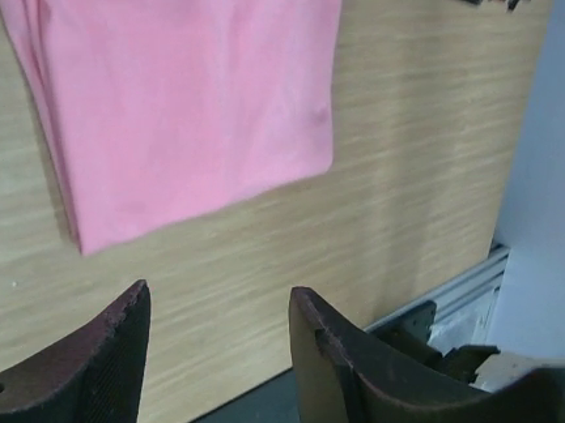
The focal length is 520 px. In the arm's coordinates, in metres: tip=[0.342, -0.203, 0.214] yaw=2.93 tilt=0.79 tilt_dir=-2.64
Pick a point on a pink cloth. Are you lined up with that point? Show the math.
Pink cloth: at (173, 31)
Going straight down, the gripper lands at: (12, 151)
Offset right in the picture ≈ 0.095 m
Offset up in the picture ≈ 0.063 m
Picture right, in the arm's axes = (cos(yaw), sin(yaw)) = (cos(2.93), sin(2.93)) = (-0.978, 0.210)
Picture up, in the arm's axes = (-sin(yaw), cos(yaw)) = (-0.210, -0.978)
Move = offset right × picture right + offset up × picture up = 0.095 × (-0.978, 0.210) + 0.063 × (-0.210, -0.978) = (-0.106, -0.042) m
New position = tip + move = (0.342, -0.203) + (-0.106, -0.042) = (0.236, -0.245) m
Length of the move = √((-0.106)² + (-0.042)²) = 0.114 m
Lined up (within 0.02 m)? 0.114 ≥ 0.02, so no
